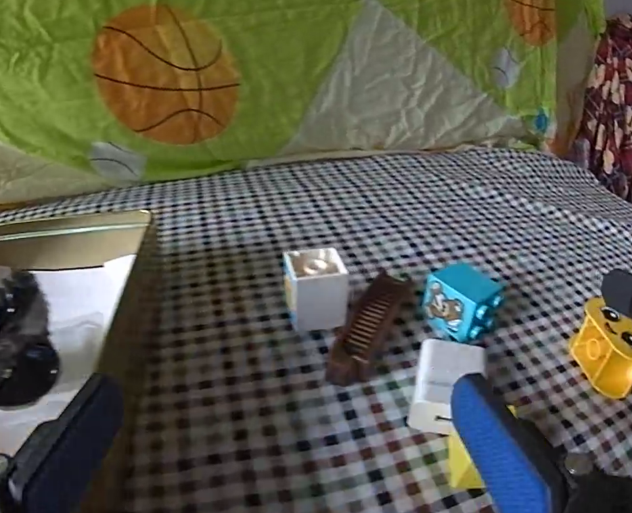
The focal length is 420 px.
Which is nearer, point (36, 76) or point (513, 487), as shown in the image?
point (513, 487)

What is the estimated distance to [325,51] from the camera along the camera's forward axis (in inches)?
17.10

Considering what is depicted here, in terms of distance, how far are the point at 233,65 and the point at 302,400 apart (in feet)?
1.155

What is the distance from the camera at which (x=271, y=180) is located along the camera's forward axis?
1.535ft

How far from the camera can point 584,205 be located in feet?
1.495

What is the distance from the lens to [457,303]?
23.6 cm

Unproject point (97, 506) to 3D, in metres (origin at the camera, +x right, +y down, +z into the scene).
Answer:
(-0.079, 0.093, 0.117)

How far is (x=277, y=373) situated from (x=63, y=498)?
6.14 inches

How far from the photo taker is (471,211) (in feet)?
1.362

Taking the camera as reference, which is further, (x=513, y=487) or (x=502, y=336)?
(x=502, y=336)

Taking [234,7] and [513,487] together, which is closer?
[513,487]

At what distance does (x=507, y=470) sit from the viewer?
0.076 metres

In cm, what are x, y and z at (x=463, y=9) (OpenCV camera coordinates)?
(21.0, -33.9, 47.2)

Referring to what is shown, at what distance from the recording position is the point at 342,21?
42.4 cm

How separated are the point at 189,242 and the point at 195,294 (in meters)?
0.076

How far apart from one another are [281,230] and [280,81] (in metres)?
0.186

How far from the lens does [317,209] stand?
40.4cm
